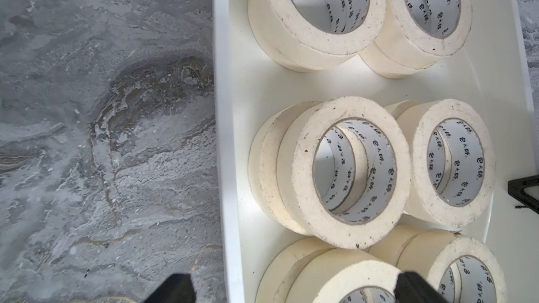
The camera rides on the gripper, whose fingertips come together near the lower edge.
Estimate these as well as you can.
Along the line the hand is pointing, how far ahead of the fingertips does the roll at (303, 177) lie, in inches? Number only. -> 3.8
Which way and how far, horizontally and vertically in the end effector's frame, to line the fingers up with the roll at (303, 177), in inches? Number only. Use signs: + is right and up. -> 0.3, -0.9
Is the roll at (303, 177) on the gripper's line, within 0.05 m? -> yes
